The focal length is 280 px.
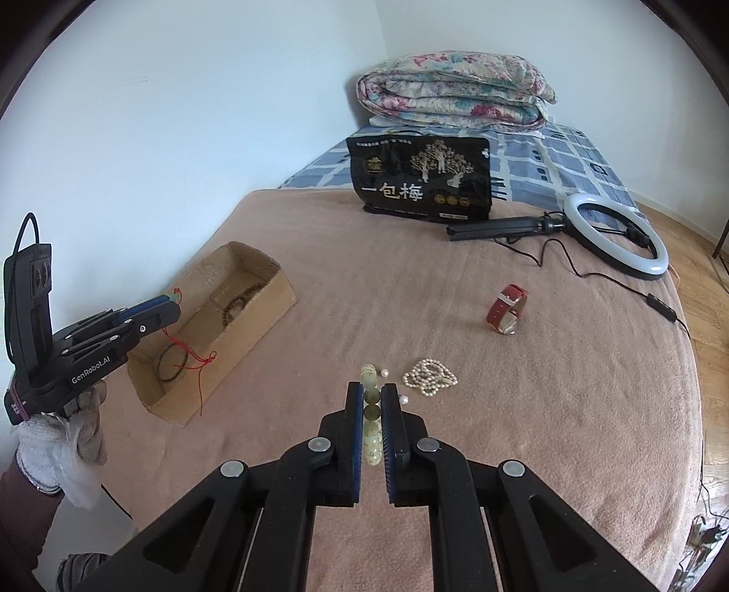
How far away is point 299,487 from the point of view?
56 mm

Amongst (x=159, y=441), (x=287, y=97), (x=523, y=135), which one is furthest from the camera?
(x=523, y=135)

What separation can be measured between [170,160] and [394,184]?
0.471m

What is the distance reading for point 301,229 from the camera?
1.659 feet

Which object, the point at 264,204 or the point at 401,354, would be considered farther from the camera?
the point at 264,204

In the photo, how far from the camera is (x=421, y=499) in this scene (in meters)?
0.061

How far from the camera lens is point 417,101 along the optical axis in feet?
2.634

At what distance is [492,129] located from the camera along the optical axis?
0.784 m

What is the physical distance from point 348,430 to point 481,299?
0.298 meters

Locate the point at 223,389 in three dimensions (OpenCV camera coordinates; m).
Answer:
(-0.185, 0.093, 0.319)

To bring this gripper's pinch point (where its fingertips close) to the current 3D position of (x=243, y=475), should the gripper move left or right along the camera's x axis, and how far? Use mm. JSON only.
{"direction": "left", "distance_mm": 33}

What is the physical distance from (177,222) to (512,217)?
654 millimetres

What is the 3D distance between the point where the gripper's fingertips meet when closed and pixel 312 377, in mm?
192

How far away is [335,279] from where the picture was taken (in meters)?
0.401

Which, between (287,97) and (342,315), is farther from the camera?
(287,97)

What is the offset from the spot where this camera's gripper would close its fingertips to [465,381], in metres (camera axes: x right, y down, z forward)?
(0.100, 0.031, 0.142)

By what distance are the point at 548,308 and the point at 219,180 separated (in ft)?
2.321

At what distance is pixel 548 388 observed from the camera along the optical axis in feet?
0.798

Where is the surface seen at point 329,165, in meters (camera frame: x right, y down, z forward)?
(-0.112, -0.450, 0.748)

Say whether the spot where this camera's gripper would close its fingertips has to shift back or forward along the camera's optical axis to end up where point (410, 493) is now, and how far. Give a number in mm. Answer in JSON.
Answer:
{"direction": "back", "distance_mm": 68}

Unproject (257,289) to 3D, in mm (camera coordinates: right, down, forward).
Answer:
(-168, -41, 407)

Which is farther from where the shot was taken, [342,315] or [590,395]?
[342,315]

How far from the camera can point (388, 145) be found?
0.382 metres

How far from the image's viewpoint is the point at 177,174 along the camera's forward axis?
440 millimetres

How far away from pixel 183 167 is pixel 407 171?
474 millimetres

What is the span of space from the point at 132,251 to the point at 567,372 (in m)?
0.731

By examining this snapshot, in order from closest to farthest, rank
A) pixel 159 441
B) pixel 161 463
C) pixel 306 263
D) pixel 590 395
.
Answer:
pixel 590 395 → pixel 161 463 → pixel 159 441 → pixel 306 263
